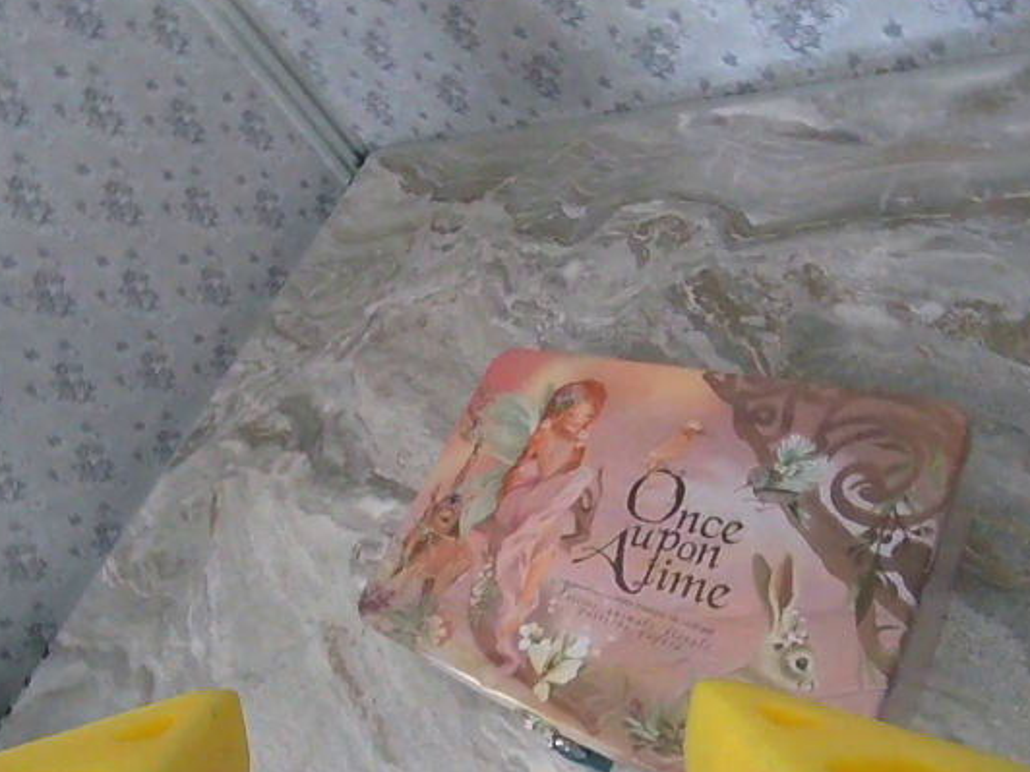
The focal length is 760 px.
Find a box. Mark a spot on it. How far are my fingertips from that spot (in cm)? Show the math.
Where the fingertips would meet: at (466, 722), depth ≈ 9.3 cm
Box: at (630, 531), depth ≈ 34.3 cm
Ahead = object depth - fingertip depth = 34.3 - 9.3 = 25.0 cm
Right of the fingertips ≈ 7.7 cm
Down from the fingertips ≈ 0.8 cm
Straight-line distance = √(ahead² + right² + down²) = √(25.0² + 7.7² + 0.8²) = 26.2 cm
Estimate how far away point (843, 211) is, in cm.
47.7
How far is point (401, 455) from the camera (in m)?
0.579
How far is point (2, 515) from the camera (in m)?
0.723
